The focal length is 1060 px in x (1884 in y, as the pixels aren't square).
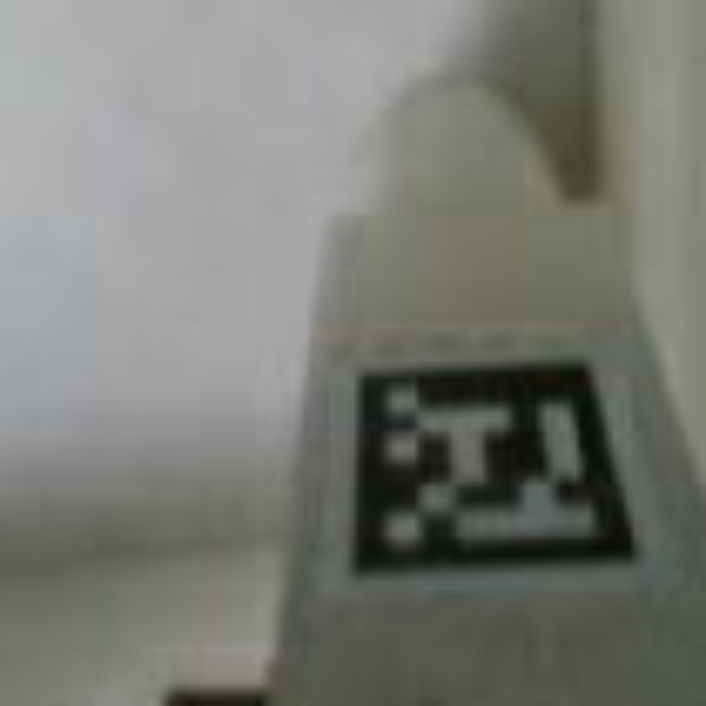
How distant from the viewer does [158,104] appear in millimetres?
137

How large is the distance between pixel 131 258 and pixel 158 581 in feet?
0.08

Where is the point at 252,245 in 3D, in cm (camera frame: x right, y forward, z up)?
(-1.3, 14.0, 0.8)

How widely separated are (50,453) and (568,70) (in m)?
0.07

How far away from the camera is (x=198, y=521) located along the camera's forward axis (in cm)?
14.8

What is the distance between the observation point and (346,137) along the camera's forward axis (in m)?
0.14

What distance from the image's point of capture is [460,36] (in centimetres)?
13.4

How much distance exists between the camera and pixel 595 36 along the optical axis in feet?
0.43

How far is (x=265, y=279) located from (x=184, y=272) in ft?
0.03

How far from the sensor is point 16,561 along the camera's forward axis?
0.490 ft

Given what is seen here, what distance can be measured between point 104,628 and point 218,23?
4.6 cm

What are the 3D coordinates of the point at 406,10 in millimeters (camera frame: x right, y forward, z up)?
(7, 133, 25)

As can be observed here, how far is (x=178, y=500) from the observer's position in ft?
0.48

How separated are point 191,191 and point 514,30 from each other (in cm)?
4.3

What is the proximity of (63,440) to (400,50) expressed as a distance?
0.176 ft

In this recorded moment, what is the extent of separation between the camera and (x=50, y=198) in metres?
0.14

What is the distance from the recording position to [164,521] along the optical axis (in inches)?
5.82

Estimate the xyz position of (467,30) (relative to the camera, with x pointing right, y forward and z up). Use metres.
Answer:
(0.015, 0.134, 0.023)
